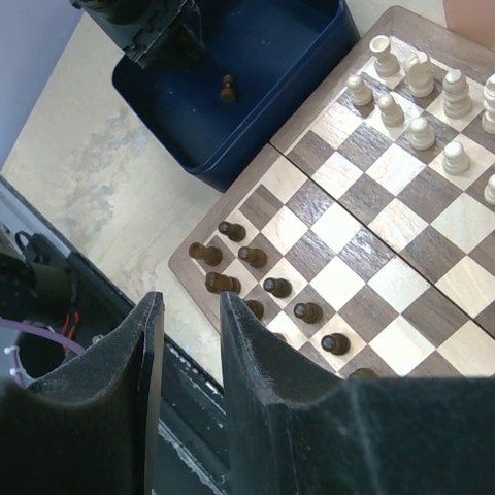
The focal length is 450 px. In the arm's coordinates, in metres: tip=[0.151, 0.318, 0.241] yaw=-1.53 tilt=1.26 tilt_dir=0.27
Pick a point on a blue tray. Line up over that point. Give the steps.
Blue tray: pixel (279, 41)
Spot straight below the gripper: (358, 345)
Error right in the image ≈ -0.048 m
Error up in the image ≈ 0.289 m
Image right, in the arm's axes = (cos(yaw), sin(yaw)) = (cos(-1.53), sin(-1.53)) = (0.041, -0.999)
Image up, in the arm's axes = (-sin(yaw), cos(yaw)) = (0.999, 0.041)
Move = error right * image right + error up * image up = -0.048 * (0.041, -0.999) + 0.289 * (0.999, 0.041) = (0.287, 0.060) m
Target = tip + move = (0.151, 0.318) + (0.287, 0.060) = (0.438, 0.378) m
Distance to move = sqrt(0.287^2 + 0.060^2) = 0.293 m
Lined up already (within 0.02 m)? 0.293 >= 0.02, so no
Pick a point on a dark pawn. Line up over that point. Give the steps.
Dark pawn: pixel (231, 231)
Spot straight below the gripper: (358, 345)
Error right in the image ≈ -0.086 m
Error up in the image ≈ 0.094 m
Image right, in the arm's axes = (cos(yaw), sin(yaw)) = (cos(-1.53), sin(-1.53)) = (0.041, -0.999)
Image up, in the arm's axes = (-sin(yaw), cos(yaw)) = (0.999, 0.041)
Move = error right * image right + error up * image up = -0.086 * (0.041, -0.999) + 0.094 * (0.999, 0.041) = (0.090, 0.090) m
Target = tip + move = (0.151, 0.318) + (0.090, 0.090) = (0.241, 0.408) m
Distance to move = sqrt(0.090^2 + 0.090^2) = 0.127 m
Lined up already (within 0.02 m)? 0.127 >= 0.02, so no
